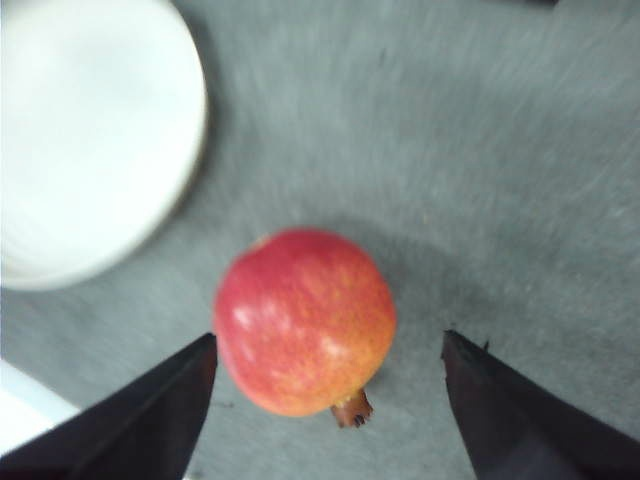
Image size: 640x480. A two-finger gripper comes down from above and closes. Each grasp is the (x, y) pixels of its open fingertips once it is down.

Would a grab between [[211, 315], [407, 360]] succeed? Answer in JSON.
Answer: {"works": true}

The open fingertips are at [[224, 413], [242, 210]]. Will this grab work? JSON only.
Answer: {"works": false, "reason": "slips"}

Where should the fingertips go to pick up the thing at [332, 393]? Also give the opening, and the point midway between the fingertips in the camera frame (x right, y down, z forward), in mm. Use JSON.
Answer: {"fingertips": [[301, 430], [313, 214]], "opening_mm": 90, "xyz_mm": [-9, 34, 192]}

